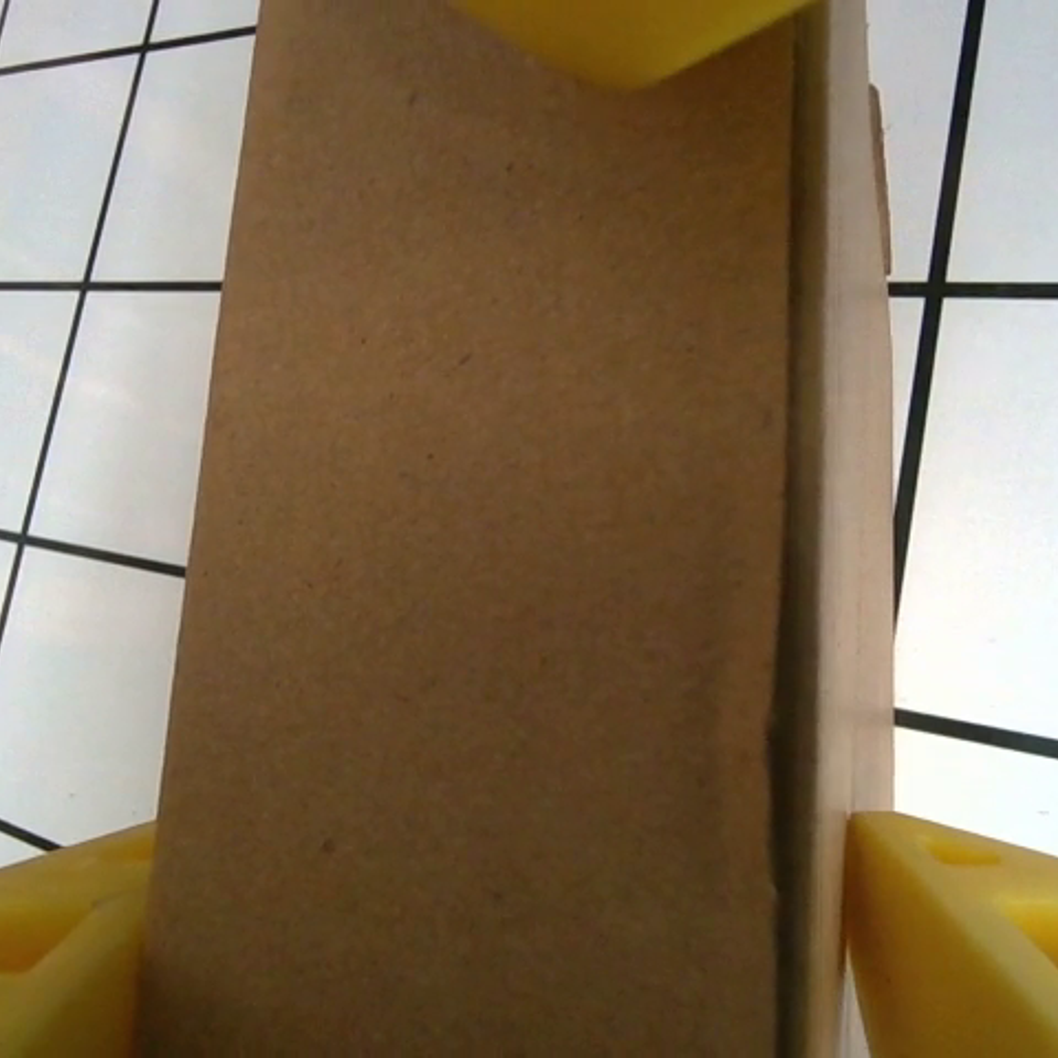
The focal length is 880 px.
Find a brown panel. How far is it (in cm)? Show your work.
Position in the image: (494, 552)
Edge pixels: (196, 526), (782, 539)
Apparent span = √((782 - 196)² + (539 - 526)²) = 586 px
Physical span ≈ 4.6 cm
Distance from the camera = focal length × physical span / apparent span = 880 × 4.6 / 586 = 6.9 cm
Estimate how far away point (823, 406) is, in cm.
6.2
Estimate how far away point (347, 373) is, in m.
0.069
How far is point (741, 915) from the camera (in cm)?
5.8
